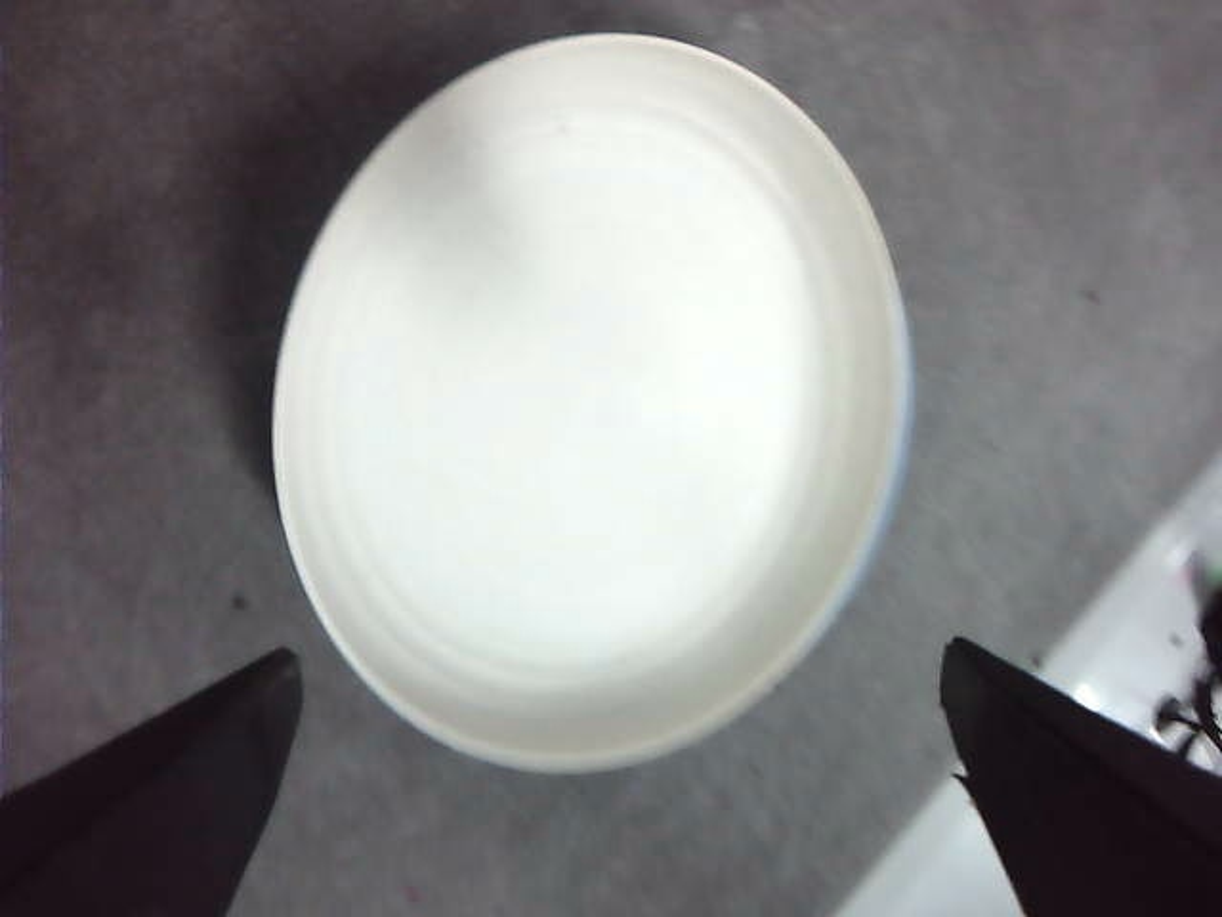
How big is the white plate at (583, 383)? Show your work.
True size ≈ 21.5 cm
Edge pixels: (453, 748), (727, 62)
Apparent size = √((727 - 453)² + (748 - 62)²) = 739 px
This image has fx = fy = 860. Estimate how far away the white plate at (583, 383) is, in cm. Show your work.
Distance from the camera = focal length × true size / apparent size = 860 × 21.5 / 739 = 25.0 cm
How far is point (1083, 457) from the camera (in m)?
0.390
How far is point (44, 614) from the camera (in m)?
0.216
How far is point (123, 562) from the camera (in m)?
0.223
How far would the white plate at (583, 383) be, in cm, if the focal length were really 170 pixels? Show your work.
Distance from the camera = focal length × true size / apparent size = 170 × 21.5 / 739 = 4.9 cm
